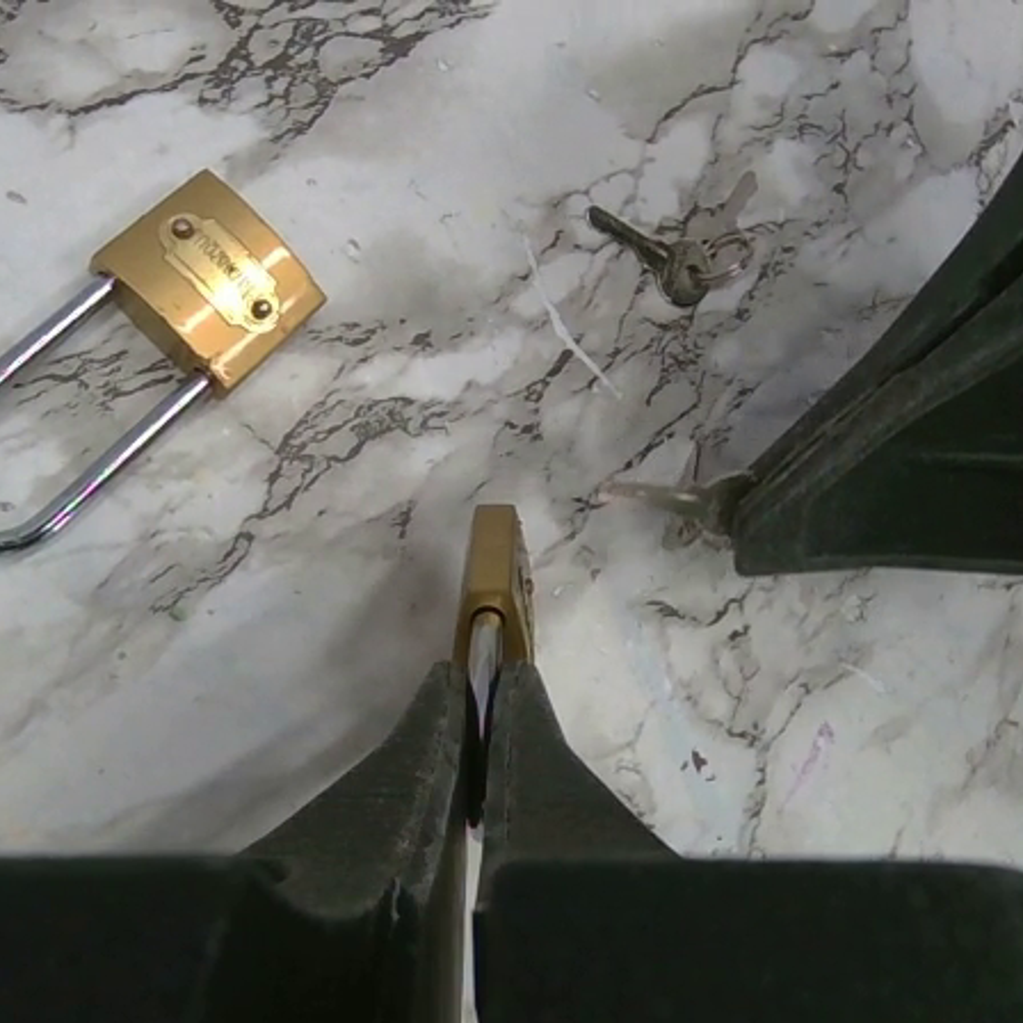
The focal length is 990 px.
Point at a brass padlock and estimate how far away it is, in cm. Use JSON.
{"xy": [199, 272], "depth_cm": 16.1}
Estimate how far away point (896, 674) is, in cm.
25.3
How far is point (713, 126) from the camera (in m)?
0.241
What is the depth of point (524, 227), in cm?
21.1
